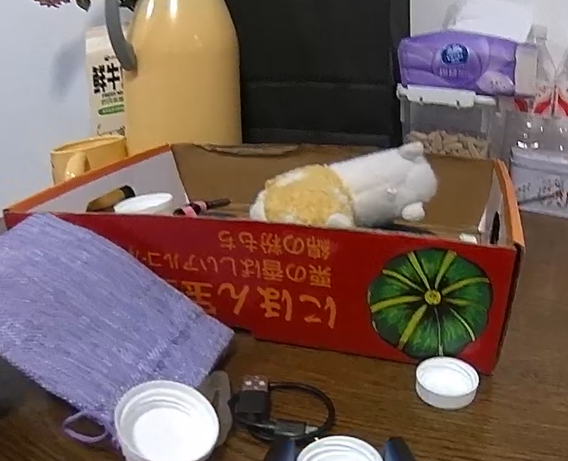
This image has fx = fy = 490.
**Question:** Point column 369, row 111 is how far from the camera, in meters?
**Answer:** 0.577

**Question:** Point column 21, row 12 and point column 332, row 87: which of them is farther from the lens?
**Answer:** point column 21, row 12

**Question:** does the camera sit more than 0.42 m from point column 92, row 82
Reply YES or NO.
**Answer:** YES.

